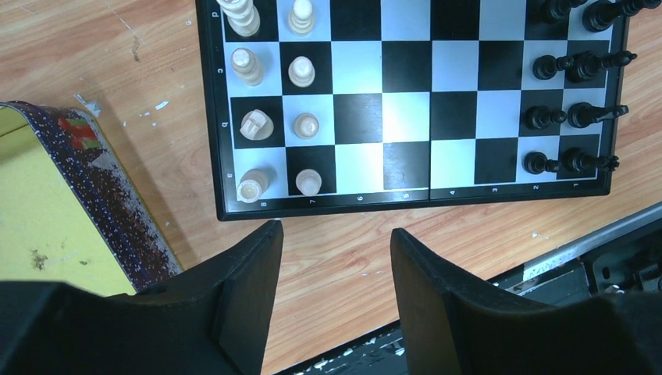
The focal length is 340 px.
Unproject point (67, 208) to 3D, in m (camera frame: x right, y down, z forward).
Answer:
(-0.174, 0.012, 0.215)

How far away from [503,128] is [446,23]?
7.9cm

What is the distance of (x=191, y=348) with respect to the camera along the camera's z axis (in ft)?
0.197

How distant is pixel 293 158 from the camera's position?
216 millimetres

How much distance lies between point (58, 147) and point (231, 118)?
0.288 ft

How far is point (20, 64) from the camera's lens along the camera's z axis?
202 mm

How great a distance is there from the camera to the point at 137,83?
0.694ft

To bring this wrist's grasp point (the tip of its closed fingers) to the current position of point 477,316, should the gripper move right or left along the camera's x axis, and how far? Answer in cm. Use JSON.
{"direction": "right", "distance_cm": 2.4}

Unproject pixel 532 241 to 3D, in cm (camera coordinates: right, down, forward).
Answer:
(15.5, 4.0, 26.6)

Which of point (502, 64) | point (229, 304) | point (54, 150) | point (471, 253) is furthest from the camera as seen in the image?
point (471, 253)

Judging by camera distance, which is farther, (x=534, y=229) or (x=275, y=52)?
(x=534, y=229)

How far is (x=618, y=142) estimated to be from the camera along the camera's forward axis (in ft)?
0.853

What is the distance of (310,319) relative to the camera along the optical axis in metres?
0.254

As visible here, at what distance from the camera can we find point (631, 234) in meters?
0.275

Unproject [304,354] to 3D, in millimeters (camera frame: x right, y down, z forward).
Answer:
(-25, 126, 258)

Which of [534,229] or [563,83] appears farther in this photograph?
[534,229]

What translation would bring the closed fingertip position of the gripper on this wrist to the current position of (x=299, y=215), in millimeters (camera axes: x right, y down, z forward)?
(-24, -2, 74)

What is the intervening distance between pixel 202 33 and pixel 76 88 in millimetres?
88

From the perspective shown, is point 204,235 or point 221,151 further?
point 204,235

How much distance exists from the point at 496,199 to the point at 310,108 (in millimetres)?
145

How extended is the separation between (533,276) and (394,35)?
0.219m

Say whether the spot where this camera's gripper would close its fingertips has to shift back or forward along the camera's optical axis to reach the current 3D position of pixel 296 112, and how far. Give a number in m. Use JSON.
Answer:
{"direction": "forward", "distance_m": 0.061}

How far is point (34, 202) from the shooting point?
212mm

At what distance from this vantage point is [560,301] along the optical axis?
28.0 cm

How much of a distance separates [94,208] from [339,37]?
0.167 metres

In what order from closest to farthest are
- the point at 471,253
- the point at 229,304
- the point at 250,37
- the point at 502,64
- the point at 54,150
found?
1. the point at 229,304
2. the point at 54,150
3. the point at 250,37
4. the point at 502,64
5. the point at 471,253

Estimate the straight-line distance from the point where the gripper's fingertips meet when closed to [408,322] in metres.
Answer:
0.053
